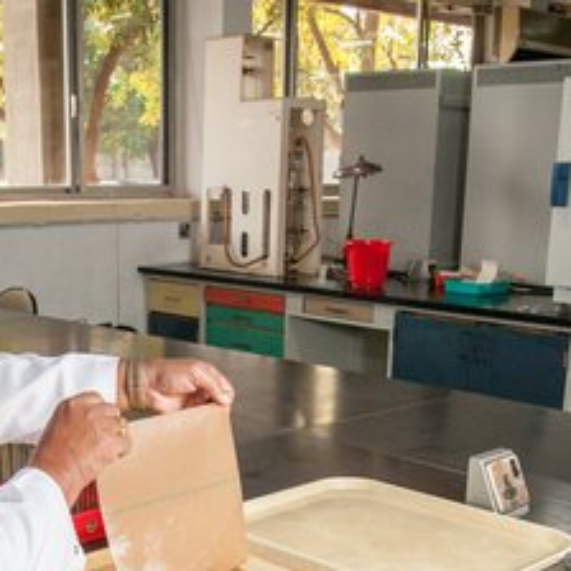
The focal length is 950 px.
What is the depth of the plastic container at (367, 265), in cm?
447.7
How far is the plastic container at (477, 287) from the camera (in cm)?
419.5
